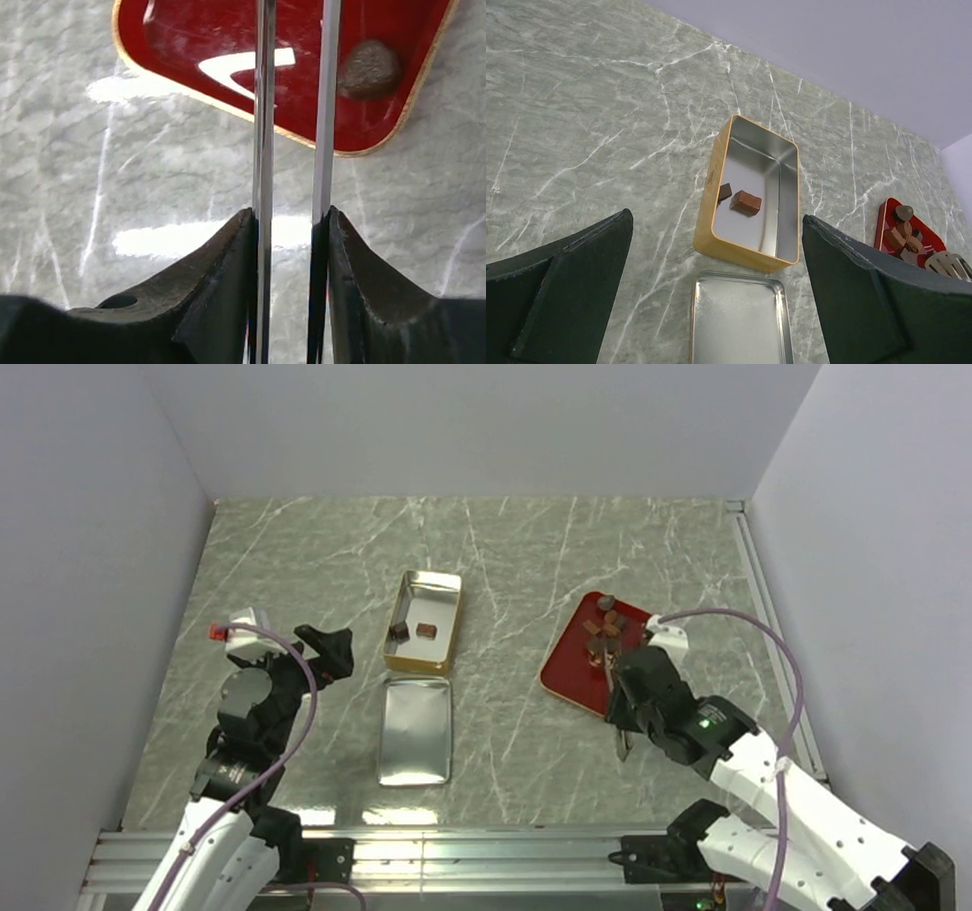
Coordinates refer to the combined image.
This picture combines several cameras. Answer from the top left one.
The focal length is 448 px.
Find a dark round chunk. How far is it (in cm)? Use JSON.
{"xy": [371, 71], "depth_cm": 22.2}
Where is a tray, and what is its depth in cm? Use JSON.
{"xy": [220, 9], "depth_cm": 25.0}
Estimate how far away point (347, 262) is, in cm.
9.7
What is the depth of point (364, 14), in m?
0.235
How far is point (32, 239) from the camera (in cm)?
29.6
